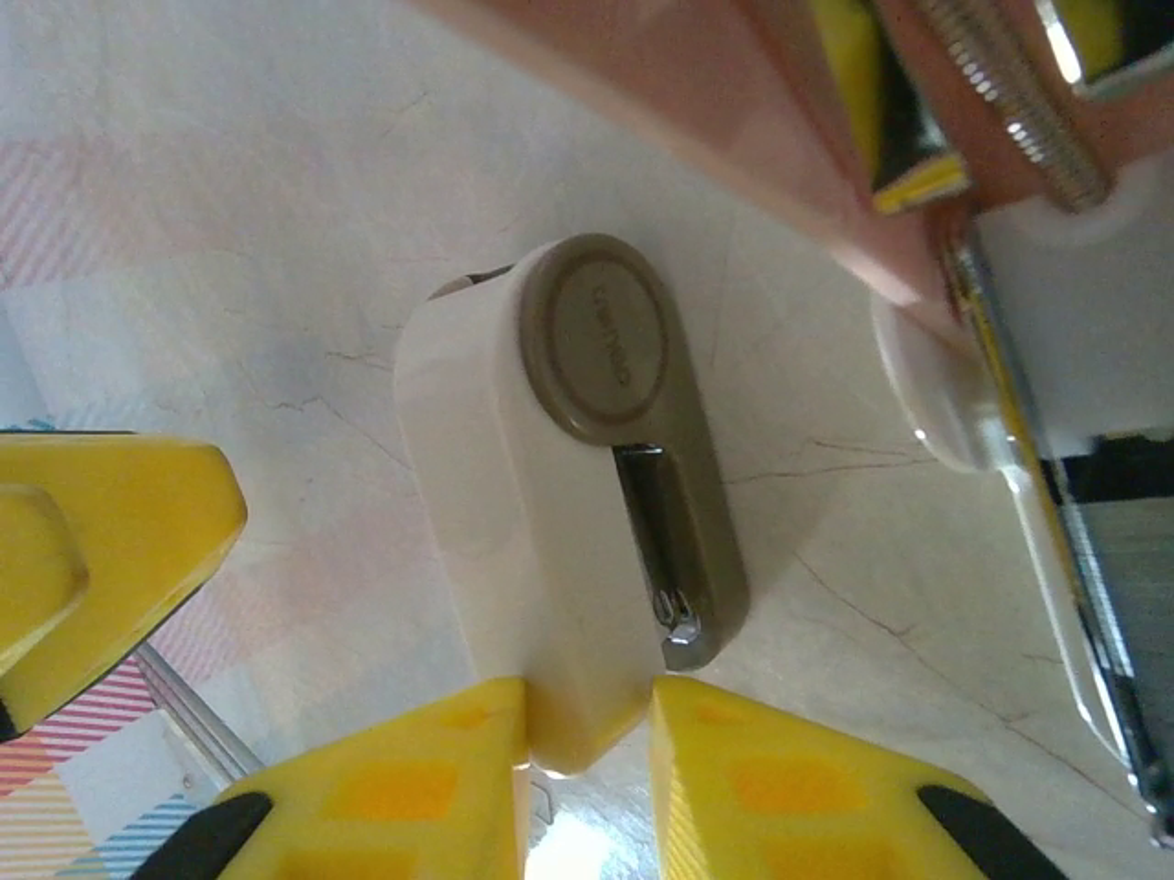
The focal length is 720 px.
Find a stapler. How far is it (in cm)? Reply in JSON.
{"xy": [547, 402], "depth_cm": 8.2}
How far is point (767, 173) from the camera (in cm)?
3.9
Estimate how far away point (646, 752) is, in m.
0.14
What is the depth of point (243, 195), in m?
0.17
